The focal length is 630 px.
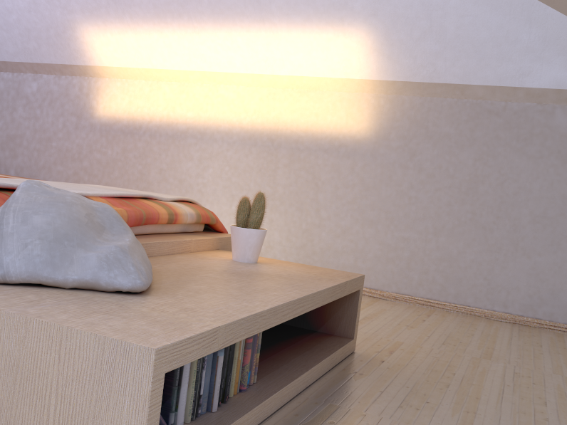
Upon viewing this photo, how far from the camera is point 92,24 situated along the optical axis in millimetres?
4302

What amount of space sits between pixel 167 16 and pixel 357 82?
129cm

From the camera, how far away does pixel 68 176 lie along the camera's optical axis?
4739 millimetres

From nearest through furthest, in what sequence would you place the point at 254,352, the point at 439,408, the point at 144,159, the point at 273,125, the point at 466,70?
the point at 254,352 < the point at 439,408 < the point at 466,70 < the point at 273,125 < the point at 144,159

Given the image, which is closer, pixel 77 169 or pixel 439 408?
pixel 439 408

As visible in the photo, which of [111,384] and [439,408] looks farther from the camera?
[439,408]

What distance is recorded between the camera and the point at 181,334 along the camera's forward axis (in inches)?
47.7

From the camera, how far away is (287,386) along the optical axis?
5.84 ft

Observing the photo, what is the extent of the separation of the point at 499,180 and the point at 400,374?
1.77 meters

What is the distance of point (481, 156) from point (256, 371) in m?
2.38

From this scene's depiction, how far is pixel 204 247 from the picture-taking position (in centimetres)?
258

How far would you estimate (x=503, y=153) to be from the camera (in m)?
3.62

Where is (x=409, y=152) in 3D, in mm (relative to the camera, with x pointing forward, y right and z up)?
(3812, 753, 359)

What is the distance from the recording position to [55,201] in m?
1.69

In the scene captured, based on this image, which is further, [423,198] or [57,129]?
[57,129]

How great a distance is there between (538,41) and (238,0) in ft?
5.58

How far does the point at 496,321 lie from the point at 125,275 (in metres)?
2.65

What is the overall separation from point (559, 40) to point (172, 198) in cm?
214

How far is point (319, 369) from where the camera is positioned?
2059 millimetres

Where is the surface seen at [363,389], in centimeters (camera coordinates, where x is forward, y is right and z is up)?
(202, 25, -56)

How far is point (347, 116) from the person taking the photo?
395 centimetres

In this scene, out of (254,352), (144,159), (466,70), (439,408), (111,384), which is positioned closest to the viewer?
(111,384)

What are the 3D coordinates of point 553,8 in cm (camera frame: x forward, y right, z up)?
(317, 134, 101)
